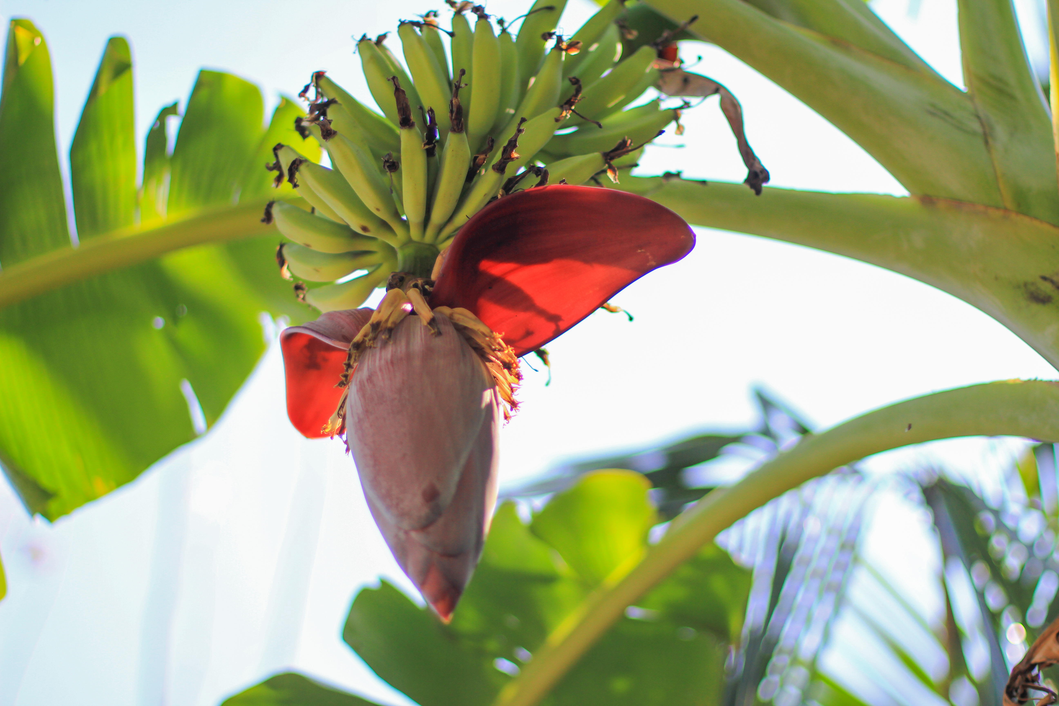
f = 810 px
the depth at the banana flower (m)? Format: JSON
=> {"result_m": 0.483}
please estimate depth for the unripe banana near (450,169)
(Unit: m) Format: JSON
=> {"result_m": 0.549}
